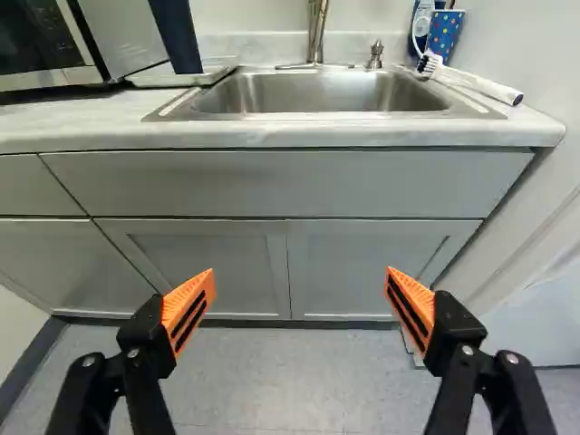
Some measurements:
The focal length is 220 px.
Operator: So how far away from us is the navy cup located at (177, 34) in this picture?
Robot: About 50.5cm.
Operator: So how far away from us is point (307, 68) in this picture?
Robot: About 69.7cm.
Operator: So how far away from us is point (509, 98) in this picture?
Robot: About 40.0cm.
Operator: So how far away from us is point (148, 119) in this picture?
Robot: About 37.7cm.
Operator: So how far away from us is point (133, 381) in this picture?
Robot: About 9.2cm.
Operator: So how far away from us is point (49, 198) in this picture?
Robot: About 45.2cm.
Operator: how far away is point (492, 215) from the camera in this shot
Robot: About 48.0cm.
